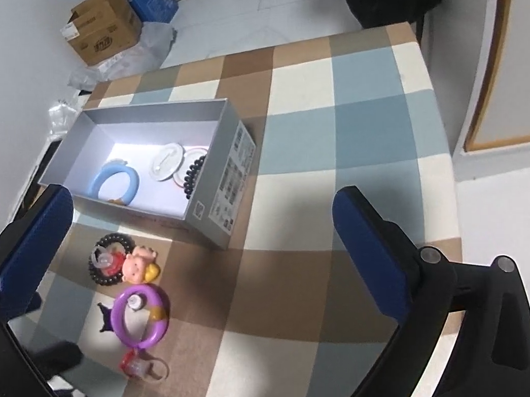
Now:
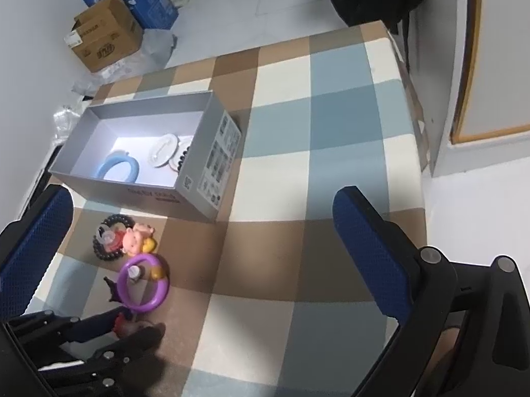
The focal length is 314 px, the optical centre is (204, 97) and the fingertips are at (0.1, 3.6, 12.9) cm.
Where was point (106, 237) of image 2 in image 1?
[103, 260]
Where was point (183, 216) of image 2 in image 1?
[191, 241]
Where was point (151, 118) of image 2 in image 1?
[154, 125]
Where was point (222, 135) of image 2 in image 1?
[237, 150]
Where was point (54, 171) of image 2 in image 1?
[43, 183]
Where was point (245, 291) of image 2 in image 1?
[262, 328]
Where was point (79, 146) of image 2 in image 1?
[73, 153]
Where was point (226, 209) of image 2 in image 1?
[240, 234]
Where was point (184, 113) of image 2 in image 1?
[192, 122]
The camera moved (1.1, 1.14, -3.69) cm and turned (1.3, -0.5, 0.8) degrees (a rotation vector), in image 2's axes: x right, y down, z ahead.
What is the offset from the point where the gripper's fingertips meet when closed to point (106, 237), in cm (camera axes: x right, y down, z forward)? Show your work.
Match in image 1: (103, 260)
Lens distortion: too large to triangulate
Estimated depth ≈ 26.4 cm
Right of the camera ≈ -9.2 cm
Down from the camera ≈ 13.2 cm
From the fingertips = (right, down, depth) − fingertips = (-9.2, 13.2, 26.4) − (0.1, 3.6, 12.9) = (-9.3, 9.6, 13.5) cm
Would the fingertips close on that exact spot? no
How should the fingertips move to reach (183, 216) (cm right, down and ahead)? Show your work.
Match in image 1: (191, 241)
Lens distortion: too large to triangulate
Estimated depth ≈ 24.6 cm
Right of the camera ≈ -1.7 cm
Down from the camera ≈ 9.9 cm
From the fingertips = (right, down, depth) − fingertips = (-1.7, 9.9, 24.6) − (0.1, 3.6, 12.9) = (-1.8, 6.3, 11.7) cm
Would the fingertips close on that exact spot? no
